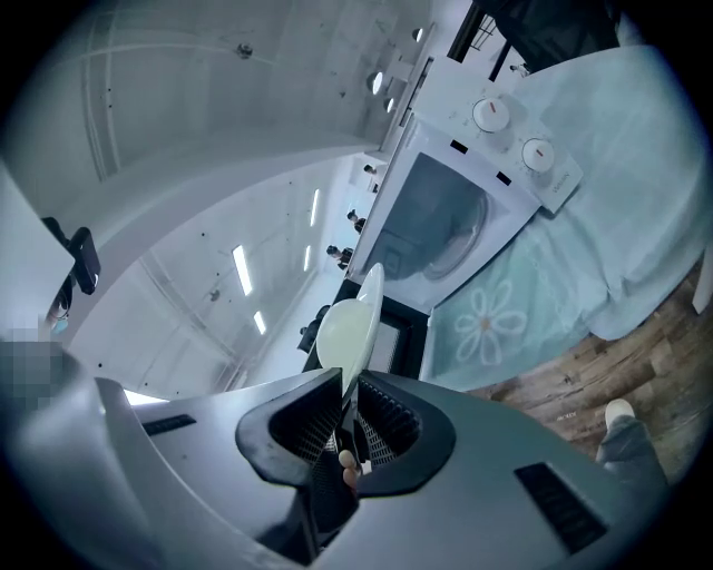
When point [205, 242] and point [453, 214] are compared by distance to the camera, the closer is point [453, 214].
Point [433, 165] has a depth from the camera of 19.1 centimeters.
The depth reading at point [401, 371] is 33.1 centimeters.
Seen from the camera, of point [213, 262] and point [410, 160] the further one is point [213, 262].
